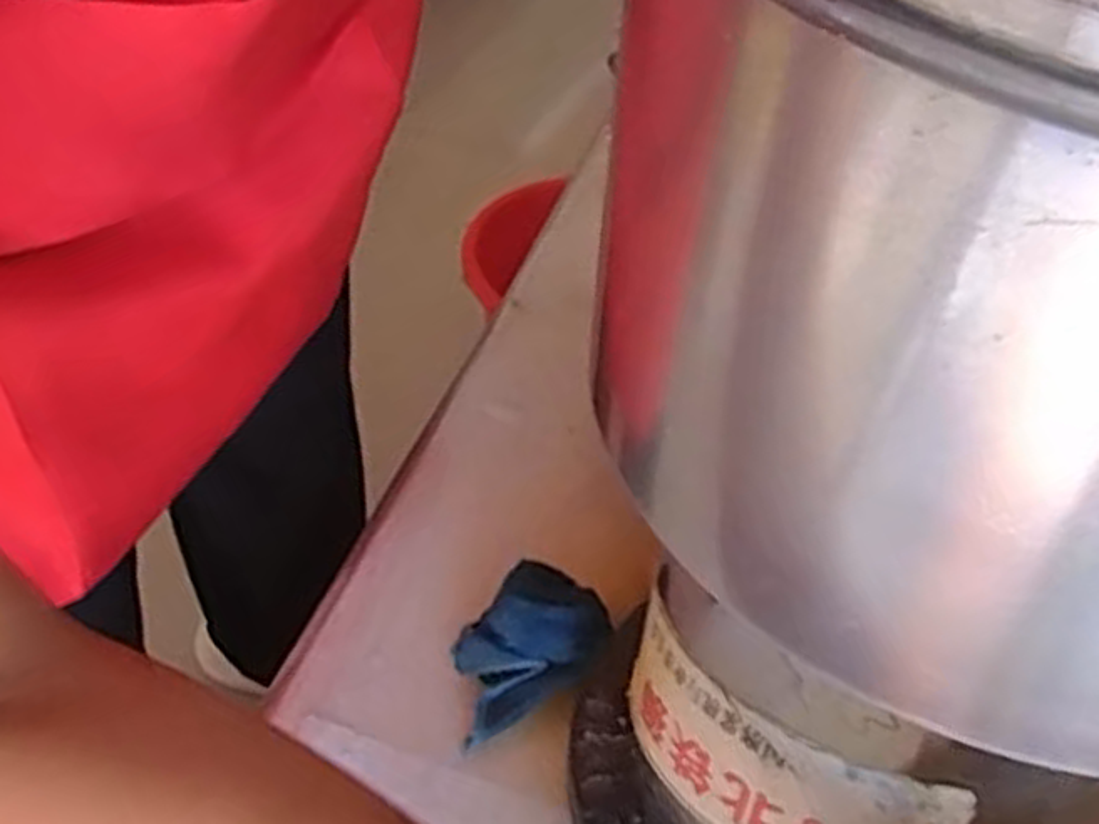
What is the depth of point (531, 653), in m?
0.525
